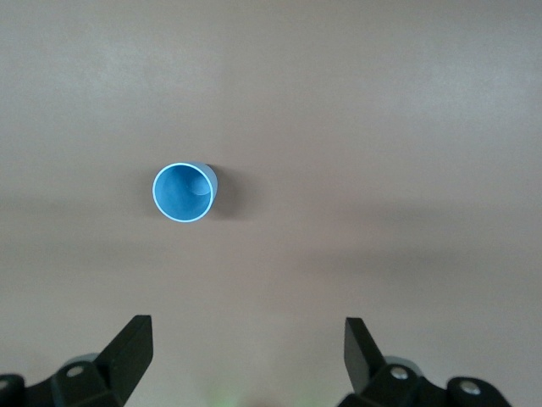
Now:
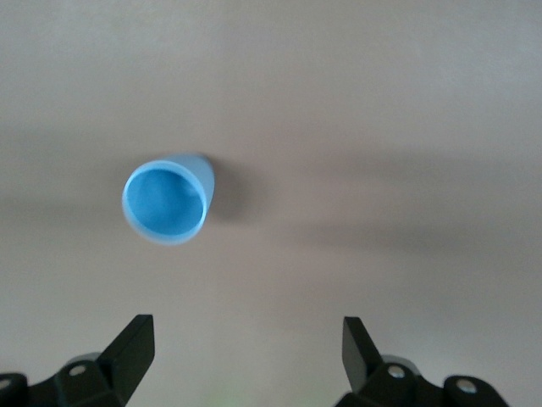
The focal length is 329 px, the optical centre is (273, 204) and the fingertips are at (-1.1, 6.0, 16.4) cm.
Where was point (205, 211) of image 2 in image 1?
[211, 201]
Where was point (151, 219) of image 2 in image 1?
[169, 205]
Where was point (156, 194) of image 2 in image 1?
[173, 189]
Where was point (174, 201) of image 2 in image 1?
[185, 197]
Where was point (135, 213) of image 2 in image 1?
[157, 200]
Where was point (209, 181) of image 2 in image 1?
[213, 180]
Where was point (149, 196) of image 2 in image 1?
[167, 189]
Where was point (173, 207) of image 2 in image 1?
[184, 201]
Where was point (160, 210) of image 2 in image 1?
[175, 201]
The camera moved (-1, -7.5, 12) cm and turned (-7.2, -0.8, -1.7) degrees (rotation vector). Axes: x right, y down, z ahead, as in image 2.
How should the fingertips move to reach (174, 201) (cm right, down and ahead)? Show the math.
Match in image 1: (185, 197)
Lens distortion: small
With the camera's turn undone = (185, 197) rotated by (7.2, 0.8, 1.7) degrees = (190, 153)
Parallax in y = 153 - 201 = -48 px
Pixels from centre = 153 - 204 = -51 px
Depth = (focal length * move down - pixels from centre * move ahead) / parallax = (329 * (-7.5) - (-51) * 12) / (-48) = (-2467.5 - (-612)) / (-48) = -1855.5 / (-48) = 38.7 cm
Right of the camera = (x - centre x) * depth / focal length = (174 - 273) * 38.7 / 329 = -11.6 cm
Down from the camera = (y - centre y) * depth / focal length = (201 - 204) * 38.7 / 329 = -0.4 cm
Offset = (right, down, depth) - fingertips = (-11.6, -0.4, 38.7) - (-1.1, 6.0, 16.4) = (-10.5, -6.4, 22.3) cm
Is that point where the fingertips would close? no
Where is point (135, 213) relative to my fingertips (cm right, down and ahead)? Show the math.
Match in image 1: (157, 200)
Lens distortion: small
With the camera's turn undone = (157, 200) rotated by (7.2, 0.8, 1.7) degrees = (162, 155)
Parallax in y = 155 - 213 = -58 px
Pixels from centre = 155 - 204 = -49 px
Depth = (focal length * move down - pixels from centre * move ahead) / parallax = (329 * (-7.5) - (-49) * 12) / (-58) = (-2467.5 - (-588)) / (-58) = -1879.5 / (-58) = 32.4 cm
Right of the camera = (x - centre x) * depth / focal length = (135 - 273) * 32.4 / 329 = -13.6 cm
Down from the camera = (y - centre y) * depth / focal length = (213 - 204) * 32.4 / 329 = 0.9 cm
Offset = (right, down, depth) - fingertips = (-13.6, 0.9, 32.4) - (-1.1, 6.0, 16.4) = (-12.5, -5.1, 16.0) cm
Is that point where the fingertips would close? no
